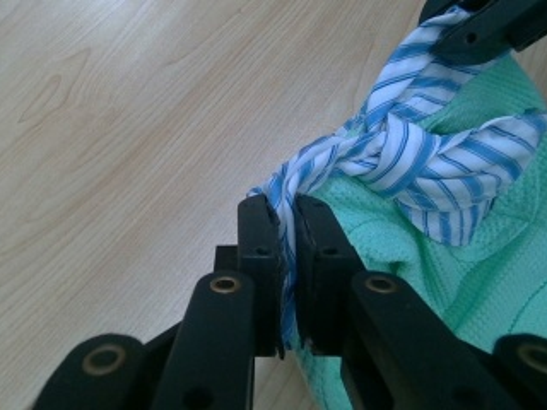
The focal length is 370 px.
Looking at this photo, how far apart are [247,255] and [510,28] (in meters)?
0.095

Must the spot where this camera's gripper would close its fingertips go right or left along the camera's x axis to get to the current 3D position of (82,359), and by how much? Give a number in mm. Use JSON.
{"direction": "left", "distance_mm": 29}

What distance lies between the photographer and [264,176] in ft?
0.625

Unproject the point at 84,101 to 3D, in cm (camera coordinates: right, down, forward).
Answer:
(-10.8, -5.9, 20.1)

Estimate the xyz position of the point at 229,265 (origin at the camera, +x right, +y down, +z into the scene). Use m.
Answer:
(-0.010, 0.014, 0.086)

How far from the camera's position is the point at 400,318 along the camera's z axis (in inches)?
2.46

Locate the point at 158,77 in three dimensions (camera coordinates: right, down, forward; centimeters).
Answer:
(-6.7, -7.4, 20.9)

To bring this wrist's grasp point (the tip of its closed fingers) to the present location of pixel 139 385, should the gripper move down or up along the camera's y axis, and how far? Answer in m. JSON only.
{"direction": "down", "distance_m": 0.020}

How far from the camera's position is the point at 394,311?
0.211 feet

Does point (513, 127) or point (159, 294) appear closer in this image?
point (513, 127)

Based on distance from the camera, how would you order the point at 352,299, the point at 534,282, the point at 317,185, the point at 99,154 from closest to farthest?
the point at 352,299 → the point at 317,185 → the point at 534,282 → the point at 99,154

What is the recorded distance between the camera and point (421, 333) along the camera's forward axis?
0.059 m

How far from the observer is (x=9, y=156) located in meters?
0.188

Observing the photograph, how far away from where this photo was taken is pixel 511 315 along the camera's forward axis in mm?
156

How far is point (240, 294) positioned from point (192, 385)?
0.021 m

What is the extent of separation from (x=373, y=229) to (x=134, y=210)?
12.2cm

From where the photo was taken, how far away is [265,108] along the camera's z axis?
0.205 metres

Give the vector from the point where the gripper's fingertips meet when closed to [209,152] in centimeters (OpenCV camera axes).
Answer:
(-3.4, -3.4, 8.1)

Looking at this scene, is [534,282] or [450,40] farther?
[534,282]

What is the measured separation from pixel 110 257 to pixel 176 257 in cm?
3.3

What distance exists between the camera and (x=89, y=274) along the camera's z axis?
6.67 inches

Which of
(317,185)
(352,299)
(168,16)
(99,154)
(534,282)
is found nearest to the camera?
(352,299)

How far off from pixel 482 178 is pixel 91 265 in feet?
0.533

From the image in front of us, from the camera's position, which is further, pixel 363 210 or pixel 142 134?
pixel 142 134

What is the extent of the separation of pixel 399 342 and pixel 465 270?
0.113 m

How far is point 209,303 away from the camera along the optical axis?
0.214 feet

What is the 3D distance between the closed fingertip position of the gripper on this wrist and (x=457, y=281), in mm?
85
